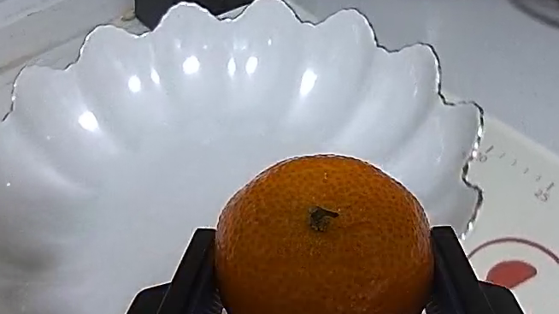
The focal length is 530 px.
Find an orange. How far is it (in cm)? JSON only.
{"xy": [321, 248], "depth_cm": 9.1}
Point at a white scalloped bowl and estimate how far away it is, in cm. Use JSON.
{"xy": [122, 152], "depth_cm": 33.2}
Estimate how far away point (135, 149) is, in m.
0.34
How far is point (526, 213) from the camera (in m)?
0.29
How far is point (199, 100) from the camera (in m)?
0.35
